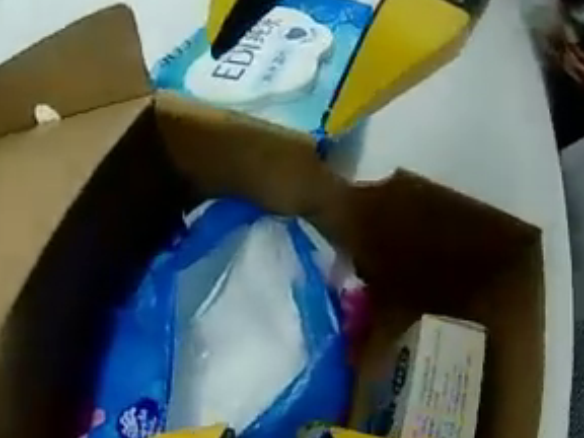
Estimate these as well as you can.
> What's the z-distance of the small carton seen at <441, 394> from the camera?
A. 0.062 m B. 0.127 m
B
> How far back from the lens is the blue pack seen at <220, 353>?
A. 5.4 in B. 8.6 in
A
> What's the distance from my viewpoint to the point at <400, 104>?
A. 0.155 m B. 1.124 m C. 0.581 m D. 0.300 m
D
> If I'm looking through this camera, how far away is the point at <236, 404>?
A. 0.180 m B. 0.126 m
B
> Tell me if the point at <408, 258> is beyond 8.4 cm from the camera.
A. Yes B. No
A
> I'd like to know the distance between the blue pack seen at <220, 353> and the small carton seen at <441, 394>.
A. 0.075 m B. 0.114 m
A
